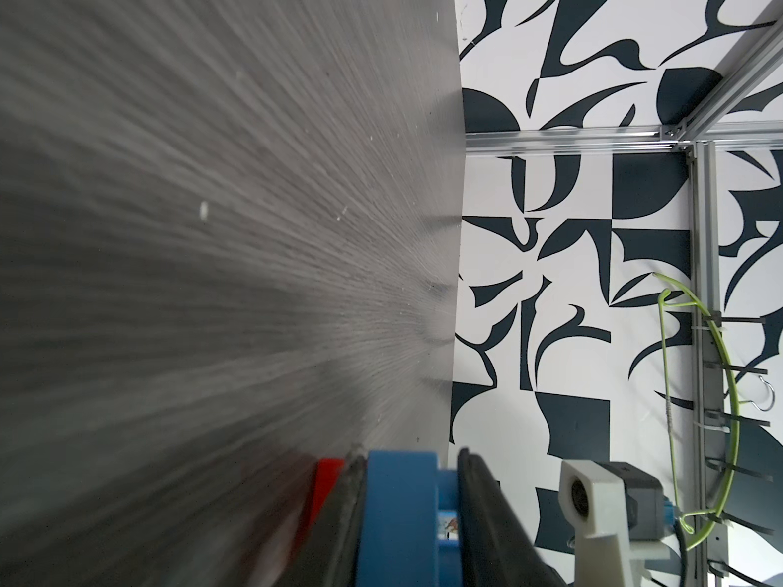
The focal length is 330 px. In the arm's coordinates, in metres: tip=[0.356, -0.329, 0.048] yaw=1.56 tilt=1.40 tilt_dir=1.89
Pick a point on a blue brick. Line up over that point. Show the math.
Blue brick: at (397, 520)
Where the gripper would land: (307, 461)
Offset right in the image ≈ -0.017 m, ignoring height (the point only appears right of the landing spot because of the viewpoint)
Offset up in the image ≈ 0.002 m
Image right, in the arm's axes = (cos(yaw), sin(yaw)) = (cos(1.56), sin(1.56)) = (0.011, 1.000)
Image up, in the arm's axes = (-sin(yaw), cos(yaw)) = (-1.000, 0.011)
Move = offset right · image right + offset up · image up = -0.017 · (0.011, 1.000) + 0.002 · (-1.000, 0.011) = (-0.002, -0.017) m
Target = tip + move = (0.356, -0.329) + (-0.002, -0.017) = (0.354, -0.346) m
Length of the move = √((-0.002)² + (-0.017)²) = 0.017 m
Lined up to begin with (within 0.02 m)? 0.017 < 0.02, so yes
